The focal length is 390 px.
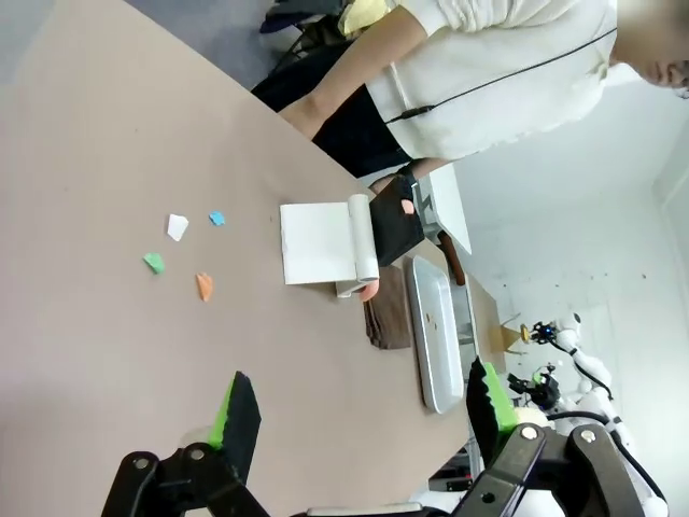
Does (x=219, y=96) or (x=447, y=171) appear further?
(x=447, y=171)

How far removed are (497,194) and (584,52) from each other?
3030 millimetres

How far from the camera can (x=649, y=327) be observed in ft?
9.558

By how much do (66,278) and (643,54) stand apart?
38.68 inches

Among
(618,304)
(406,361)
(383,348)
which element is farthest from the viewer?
(618,304)

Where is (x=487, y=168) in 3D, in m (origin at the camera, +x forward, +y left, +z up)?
(3.147, -1.169, 0.957)

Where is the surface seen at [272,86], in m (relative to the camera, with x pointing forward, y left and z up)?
(0.814, 0.184, 0.445)

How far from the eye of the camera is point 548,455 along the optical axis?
8.5 cm

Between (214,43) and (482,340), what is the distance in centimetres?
235.0

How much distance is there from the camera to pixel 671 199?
2.652m

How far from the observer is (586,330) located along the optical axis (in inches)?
129.90

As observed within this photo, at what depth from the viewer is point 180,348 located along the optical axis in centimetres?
30.3

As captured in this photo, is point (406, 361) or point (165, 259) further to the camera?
point (406, 361)

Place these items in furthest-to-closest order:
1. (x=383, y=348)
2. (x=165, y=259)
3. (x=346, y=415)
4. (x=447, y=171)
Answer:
1. (x=447, y=171)
2. (x=383, y=348)
3. (x=346, y=415)
4. (x=165, y=259)

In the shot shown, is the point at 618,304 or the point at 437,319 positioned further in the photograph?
the point at 618,304

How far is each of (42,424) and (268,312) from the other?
0.877 feet

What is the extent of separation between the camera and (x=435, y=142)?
0.794 metres

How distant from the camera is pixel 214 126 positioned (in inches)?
15.49

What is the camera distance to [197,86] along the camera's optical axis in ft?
1.230

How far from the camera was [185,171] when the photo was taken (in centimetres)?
34.5

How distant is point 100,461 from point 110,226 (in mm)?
176

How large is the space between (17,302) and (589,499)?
11.75 inches

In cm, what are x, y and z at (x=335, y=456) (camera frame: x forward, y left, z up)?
(46.5, 2.2, -22.8)
